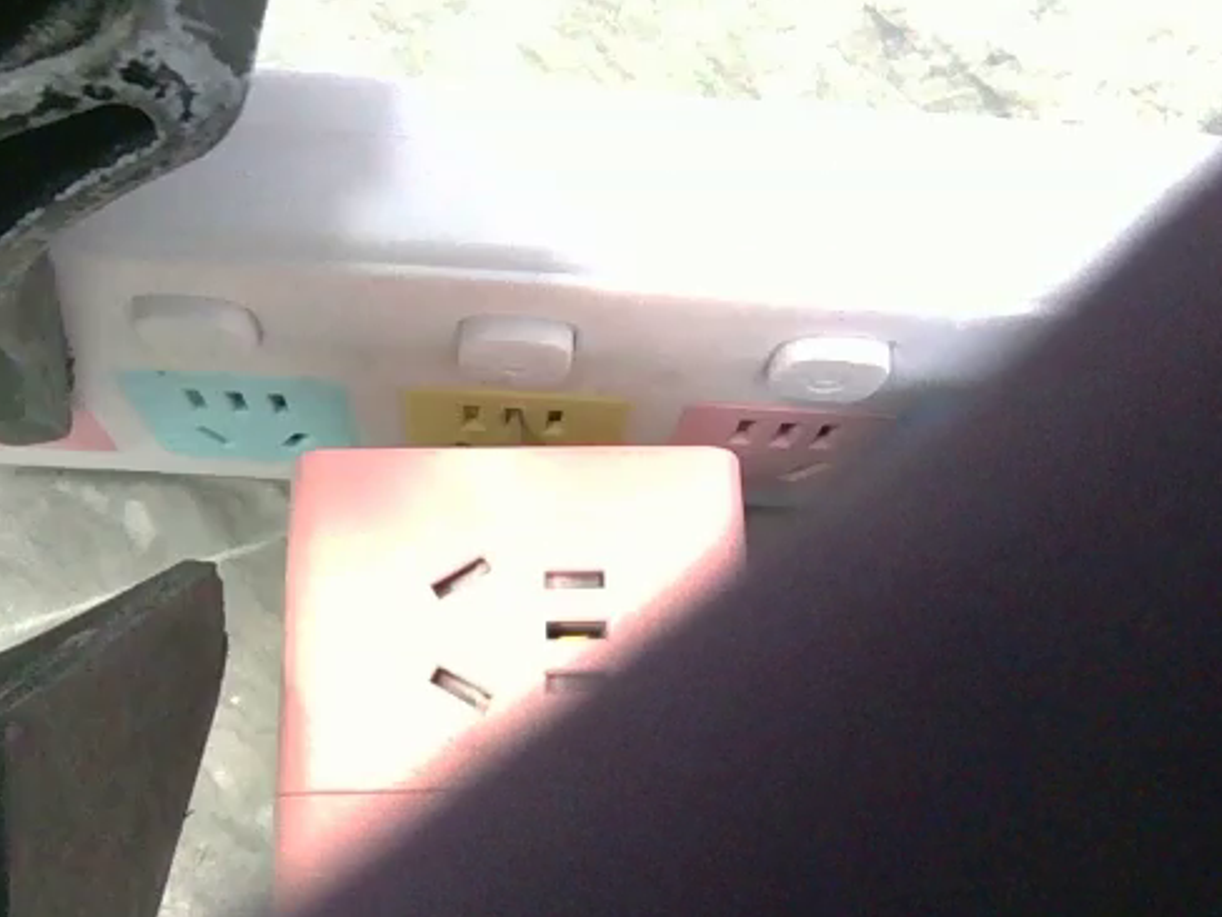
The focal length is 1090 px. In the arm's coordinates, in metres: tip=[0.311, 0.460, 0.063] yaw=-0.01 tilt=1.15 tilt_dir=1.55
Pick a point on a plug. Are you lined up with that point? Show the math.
Plug: pixel (494, 564)
Going straight down, the gripper lands at: (513, 582)
Error right in the image ≈ -0.002 m
Error up in the image ≈ 0.000 m
Image right, in the arm's axes = (cos(yaw), sin(yaw)) = (cos(-0.01), sin(-0.01)) = (1.000, -0.010)
Image up, in the arm's axes = (-sin(yaw), cos(yaw)) = (0.010, 1.000)
Move = error right × image right + error up × image up = -0.002 × (1.000, -0.010) + 0.000 × (0.010, 1.000) = (-0.002, 0.000) m
Goal = tip + move = (0.311, 0.460) + (-0.002, 0.000) = (0.309, 0.460) m
Length of the move = √((-0.002)² + 0.000²) = 0.002 m
Lined up (within 0.02 m)? 0.002 < 0.02, so yes
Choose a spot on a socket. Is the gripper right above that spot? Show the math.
Socket: pixel (451, 414)
Going straight down, the gripper lands at: (513, 582)
Error right in the image ≈ -0.009 m
Error up in the image ≈ 0.025 m
Image right, in the arm's axes = (cos(yaw), sin(yaw)) = (cos(-0.01), sin(-0.01)) = (1.000, -0.010)
Image up, in the arm's axes = (-sin(yaw), cos(yaw)) = (0.010, 1.000)
Move = error right × image right + error up × image up = -0.009 × (1.000, -0.010) + 0.025 × (0.010, 1.000) = (-0.009, 0.025) m
Goal = tip + move = (0.311, 0.460) + (-0.009, 0.025) = (0.302, 0.485) m
Length of the move = √((-0.009)² + 0.025²) = 0.027 m
Lined up (within 0.02 m)? 0.027 ≥ 0.02, so no
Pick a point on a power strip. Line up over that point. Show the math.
Power strip: pixel (444, 264)
Going straight down, the gripper lands at: (513, 582)
Error right in the image ≈ -0.007 m
Error up in the image ≈ 0.033 m
Image right, in the arm's axes = (cos(yaw), sin(yaw)) = (cos(-0.01), sin(-0.01)) = (1.000, -0.010)
Image up, in the arm's axes = (-sin(yaw), cos(yaw)) = (0.010, 1.000)
Move = error right × image right + error up × image up = -0.007 × (1.000, -0.010) + 0.033 × (0.010, 1.000) = (-0.007, 0.033) m
Goal = tip + move = (0.311, 0.460) + (-0.007, 0.033) = (0.304, 0.493) m
Length of the move = √((-0.007)² + 0.033²) = 0.034 m
Lined up already (within 0.02 m)? 0.034 ≥ 0.02, so no
